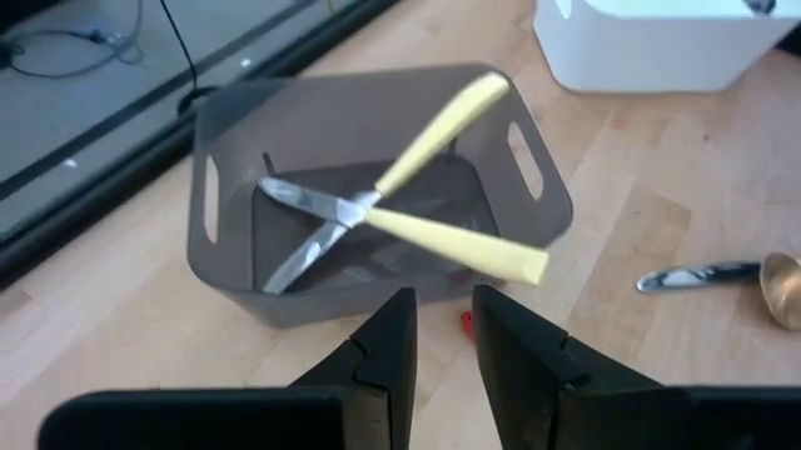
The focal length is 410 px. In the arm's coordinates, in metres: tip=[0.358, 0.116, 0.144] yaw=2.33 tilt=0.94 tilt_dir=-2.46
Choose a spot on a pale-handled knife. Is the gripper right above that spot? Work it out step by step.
Pale-handled knife: pixel (502, 258)
Going straight down, the gripper lands at: (398, 403)
Error right in the image ≈ 0.046 m
Error up in the image ≈ 0.056 m
Image right, in the arm's axes = (cos(yaw), sin(yaw)) = (cos(2.33), sin(2.33)) = (-0.688, 0.725)
Image up, in the arm's axes = (-sin(yaw), cos(yaw)) = (-0.725, -0.688)
Move = error right * image right + error up * image up = 0.046 * (-0.688, 0.725) + 0.056 * (-0.725, -0.688) = (-0.072, -0.005) m
Goal = tip + move = (0.358, 0.116) + (-0.072, -0.005) = (0.286, 0.111) m
Length of the move = sqrt((-0.072)^2 + (-0.005)^2) = 0.072 m
Lined up (within 0.02 m)? 0.072 >= 0.02, so no
